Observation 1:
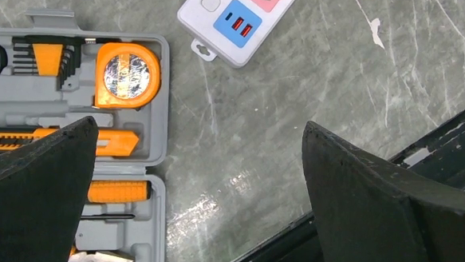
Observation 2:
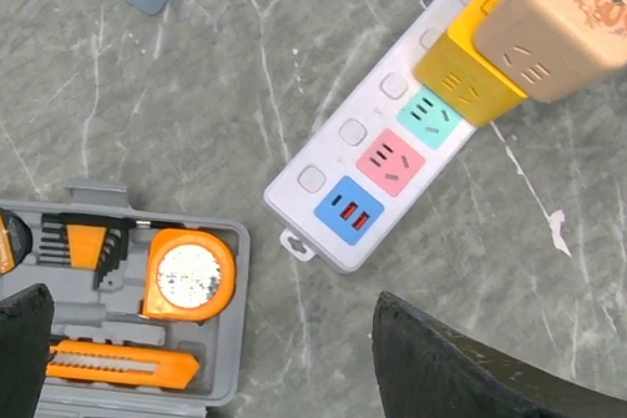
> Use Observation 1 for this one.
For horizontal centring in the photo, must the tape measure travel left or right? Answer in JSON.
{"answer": "right"}
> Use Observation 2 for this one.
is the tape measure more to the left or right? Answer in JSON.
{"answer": "left"}
